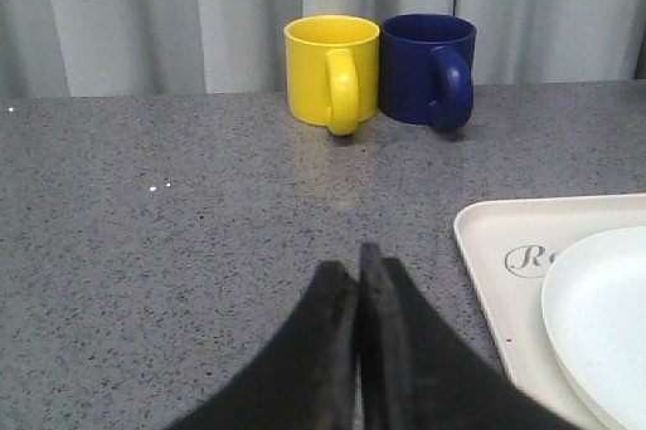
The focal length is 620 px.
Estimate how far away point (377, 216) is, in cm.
44.9
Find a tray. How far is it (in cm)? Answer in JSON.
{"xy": [510, 240], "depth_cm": 42.3}
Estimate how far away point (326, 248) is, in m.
0.417
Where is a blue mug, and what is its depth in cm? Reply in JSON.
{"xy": [426, 48], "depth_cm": 53.8}
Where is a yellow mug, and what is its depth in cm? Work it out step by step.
Pixel: (331, 49)
Edges: (287, 75), (377, 75)
Size in pixels = 377 - 287 = 90 px
True size ≈ 8.3 cm
Depth = focal length × true size / size in pixels = 620 × 8.3 / 90 = 57.2 cm
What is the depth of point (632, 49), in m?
0.660
